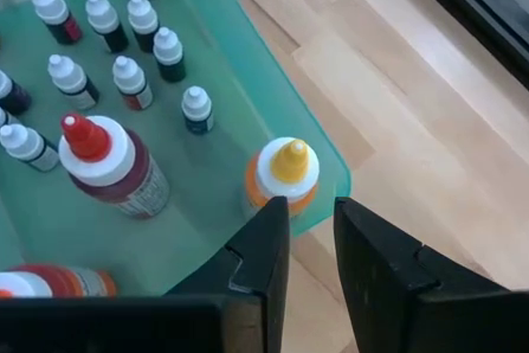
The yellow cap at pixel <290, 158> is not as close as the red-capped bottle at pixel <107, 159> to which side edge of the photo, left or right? left
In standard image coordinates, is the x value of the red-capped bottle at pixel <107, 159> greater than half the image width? no
